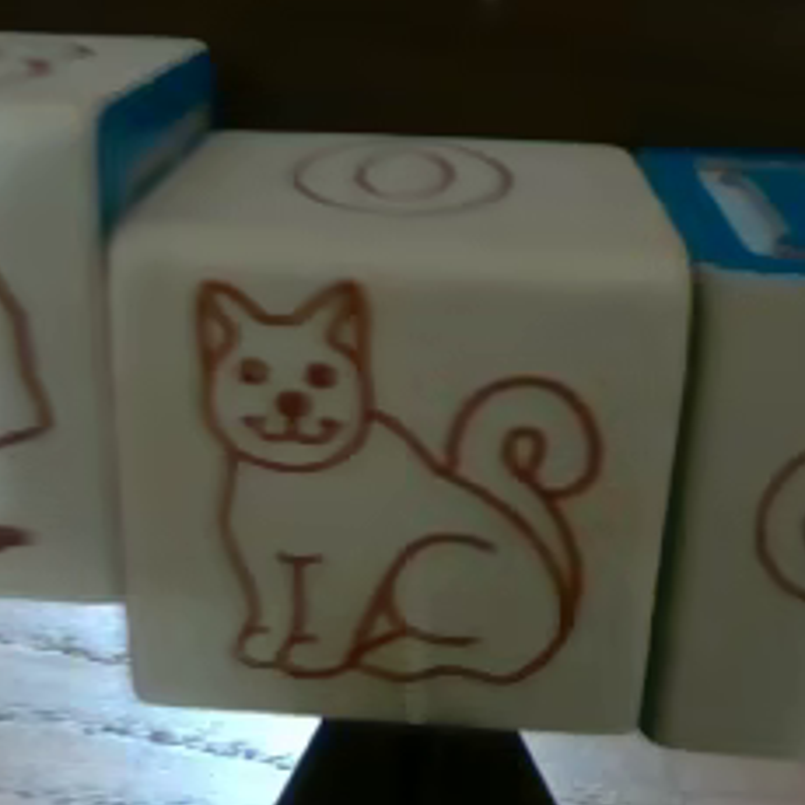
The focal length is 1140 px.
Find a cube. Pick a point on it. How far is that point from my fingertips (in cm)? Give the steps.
Where the fingertips would meet: at (393, 741), depth ≈ 9.5 cm
Cube: at (400, 295), depth ≈ 5.6 cm
Forward = object depth − fingertip depth = 5.6 − 9.5 = -3.9 cm
Right of the fingertips ≈ 0.0 cm
Down from the fingertips ≈ -3.6 cm
Distance = √(forward² + right² + down²) = √((-3.9)² + 0.0² + (-3.6)²) = 5.3 cm
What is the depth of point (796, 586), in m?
0.06
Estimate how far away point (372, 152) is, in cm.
7.4
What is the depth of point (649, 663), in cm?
6.4
